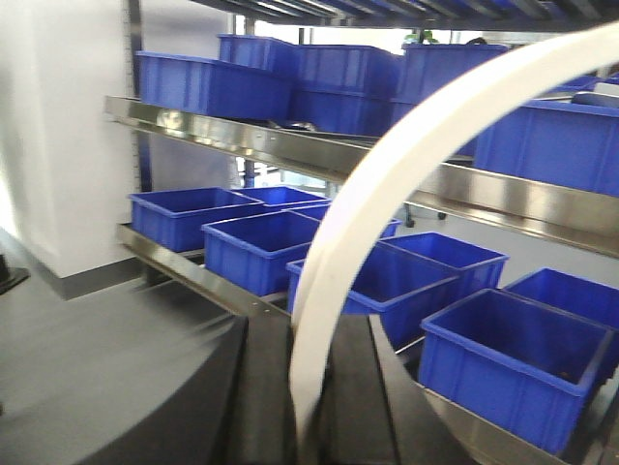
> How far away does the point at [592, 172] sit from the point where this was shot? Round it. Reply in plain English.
The camera's distance to the point at [592, 172] comes out to 0.9 m.
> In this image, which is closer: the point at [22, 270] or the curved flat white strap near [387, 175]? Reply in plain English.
Looking at the point at [22, 270] and the curved flat white strap near [387, 175], what sits nearer the lens is the curved flat white strap near [387, 175].
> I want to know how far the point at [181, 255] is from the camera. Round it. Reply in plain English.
Looking through the camera, the point at [181, 255] is about 1.8 m away.
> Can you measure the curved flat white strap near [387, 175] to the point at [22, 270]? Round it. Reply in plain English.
The direct distance between the curved flat white strap near [387, 175] and the point at [22, 270] works out to 2.7 m.
